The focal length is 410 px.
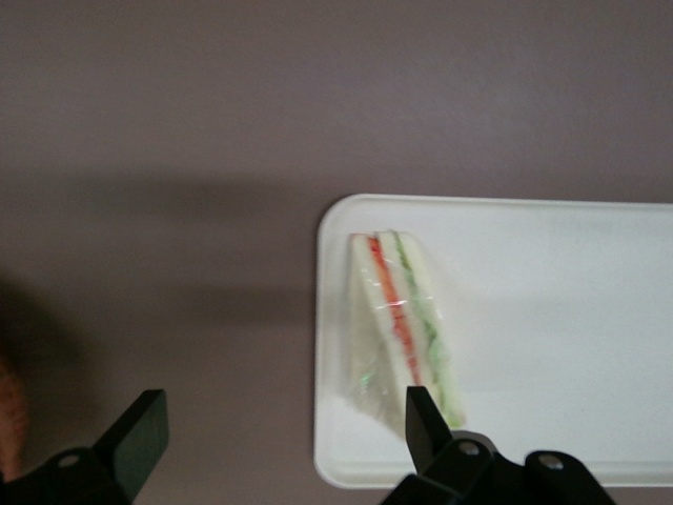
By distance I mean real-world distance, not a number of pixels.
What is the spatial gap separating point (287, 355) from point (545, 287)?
0.733 feet

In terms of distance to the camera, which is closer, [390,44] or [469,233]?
[390,44]

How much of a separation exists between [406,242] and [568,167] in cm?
13.8

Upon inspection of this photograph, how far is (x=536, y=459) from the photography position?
0.328ft

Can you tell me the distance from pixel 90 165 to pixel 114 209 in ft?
0.117

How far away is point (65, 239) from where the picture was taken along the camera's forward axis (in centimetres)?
31.6

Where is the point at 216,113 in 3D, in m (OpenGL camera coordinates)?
(-0.090, 0.106, -0.297)

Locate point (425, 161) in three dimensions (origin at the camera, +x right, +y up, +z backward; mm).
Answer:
(65, 74, -311)

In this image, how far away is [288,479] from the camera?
1.247 ft

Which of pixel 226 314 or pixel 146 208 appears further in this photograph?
pixel 226 314

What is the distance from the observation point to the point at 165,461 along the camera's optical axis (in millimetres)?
371

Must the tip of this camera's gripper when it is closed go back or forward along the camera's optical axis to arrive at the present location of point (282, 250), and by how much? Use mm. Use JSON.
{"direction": "forward", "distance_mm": 161}

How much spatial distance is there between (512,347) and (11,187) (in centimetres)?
42.0

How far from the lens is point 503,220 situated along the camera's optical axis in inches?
12.71

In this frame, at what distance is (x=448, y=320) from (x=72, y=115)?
32.9cm

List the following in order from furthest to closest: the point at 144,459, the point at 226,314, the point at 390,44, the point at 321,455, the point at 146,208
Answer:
the point at 321,455 → the point at 226,314 → the point at 146,208 → the point at 390,44 → the point at 144,459

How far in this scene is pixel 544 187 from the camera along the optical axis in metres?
0.319

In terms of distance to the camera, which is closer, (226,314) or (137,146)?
(137,146)

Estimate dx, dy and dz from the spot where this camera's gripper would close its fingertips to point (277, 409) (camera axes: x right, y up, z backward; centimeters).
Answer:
(-4.3, -8.2, -19.8)

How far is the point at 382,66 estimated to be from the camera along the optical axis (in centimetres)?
29.3

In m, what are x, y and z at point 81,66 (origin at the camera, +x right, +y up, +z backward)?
(-0.182, 0.135, -0.286)

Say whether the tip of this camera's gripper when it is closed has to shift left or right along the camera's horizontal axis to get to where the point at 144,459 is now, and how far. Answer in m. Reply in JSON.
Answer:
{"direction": "left", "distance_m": 0.048}

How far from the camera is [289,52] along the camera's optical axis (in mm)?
288

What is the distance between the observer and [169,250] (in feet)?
1.055

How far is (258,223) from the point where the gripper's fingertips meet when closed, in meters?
0.181

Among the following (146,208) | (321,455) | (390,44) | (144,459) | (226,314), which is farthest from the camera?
(321,455)

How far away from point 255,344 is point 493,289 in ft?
0.671
